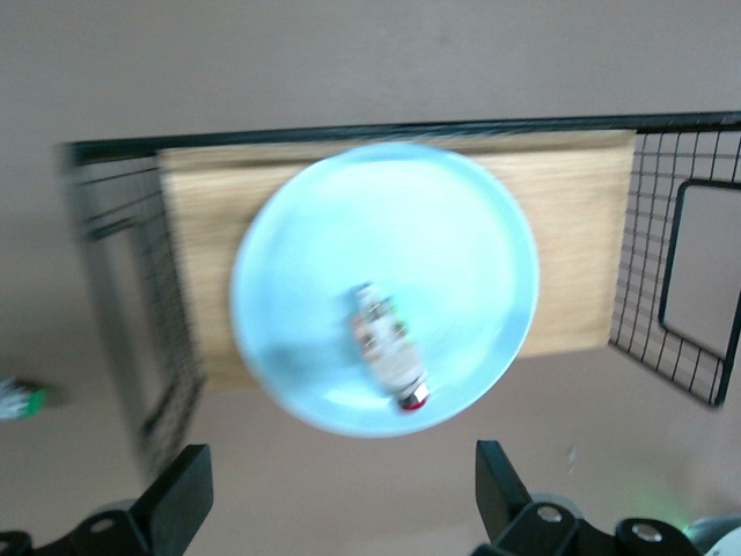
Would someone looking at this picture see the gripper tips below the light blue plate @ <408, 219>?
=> Yes.
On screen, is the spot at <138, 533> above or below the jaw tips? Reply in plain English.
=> In the image, the spot at <138, 533> is below the jaw tips.
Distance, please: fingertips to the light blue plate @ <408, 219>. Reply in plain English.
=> 15.9 centimetres, roughly.
